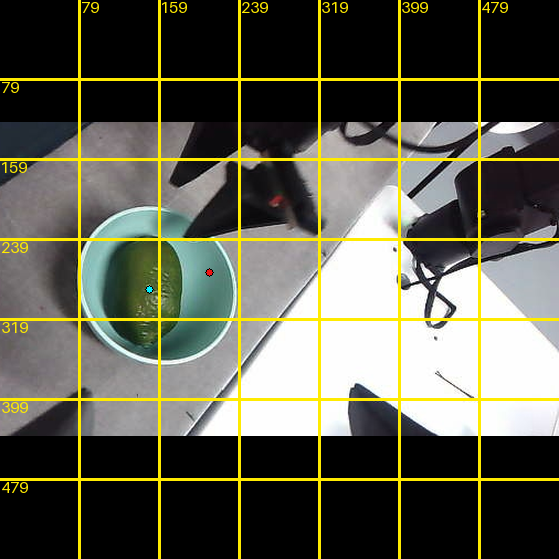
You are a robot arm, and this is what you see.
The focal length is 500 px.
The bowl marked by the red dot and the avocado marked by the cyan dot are 62 millimetres apart.
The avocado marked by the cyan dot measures 58 millimetres across.
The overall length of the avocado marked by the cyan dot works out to 84 millimetres.
